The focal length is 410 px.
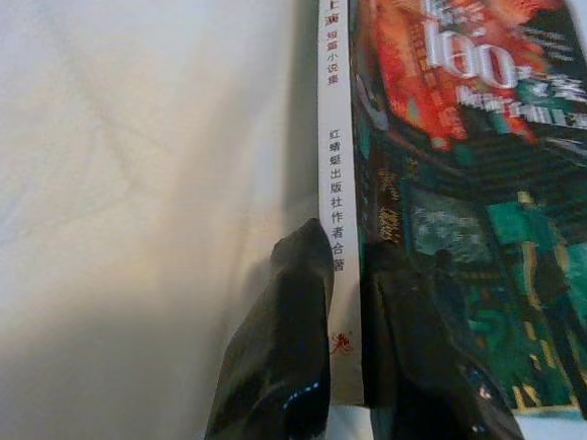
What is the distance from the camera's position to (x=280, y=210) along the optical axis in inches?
4.58

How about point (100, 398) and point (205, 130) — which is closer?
point (100, 398)

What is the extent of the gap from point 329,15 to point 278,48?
20mm

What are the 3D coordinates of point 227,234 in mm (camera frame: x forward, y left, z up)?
(113, 18, -4)

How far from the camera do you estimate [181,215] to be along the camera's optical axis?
113 mm

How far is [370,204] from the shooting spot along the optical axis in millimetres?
116

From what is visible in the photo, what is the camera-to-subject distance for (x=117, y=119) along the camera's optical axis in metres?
0.12

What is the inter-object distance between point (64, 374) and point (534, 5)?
0.23m

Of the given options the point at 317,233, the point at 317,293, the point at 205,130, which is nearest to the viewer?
the point at 317,293

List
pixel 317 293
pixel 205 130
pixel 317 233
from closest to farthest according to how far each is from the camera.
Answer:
pixel 317 293, pixel 317 233, pixel 205 130

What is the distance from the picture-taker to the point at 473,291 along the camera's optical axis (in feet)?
0.40

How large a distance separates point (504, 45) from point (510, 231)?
3.64 inches

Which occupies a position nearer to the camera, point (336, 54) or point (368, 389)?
point (368, 389)

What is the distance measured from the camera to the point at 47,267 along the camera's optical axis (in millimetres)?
98

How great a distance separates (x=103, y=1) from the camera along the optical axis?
129mm

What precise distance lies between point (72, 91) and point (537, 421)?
0.16 m

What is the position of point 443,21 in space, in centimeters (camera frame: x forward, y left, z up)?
(17.0, -6.3, 8.3)

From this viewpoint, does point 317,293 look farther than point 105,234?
No

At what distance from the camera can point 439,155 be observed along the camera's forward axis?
144 millimetres

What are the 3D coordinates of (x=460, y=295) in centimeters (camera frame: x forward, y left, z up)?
(12.0, -4.9, -2.2)

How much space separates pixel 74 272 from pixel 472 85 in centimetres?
15.6

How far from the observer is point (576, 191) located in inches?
5.83

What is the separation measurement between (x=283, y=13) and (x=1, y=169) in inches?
3.96
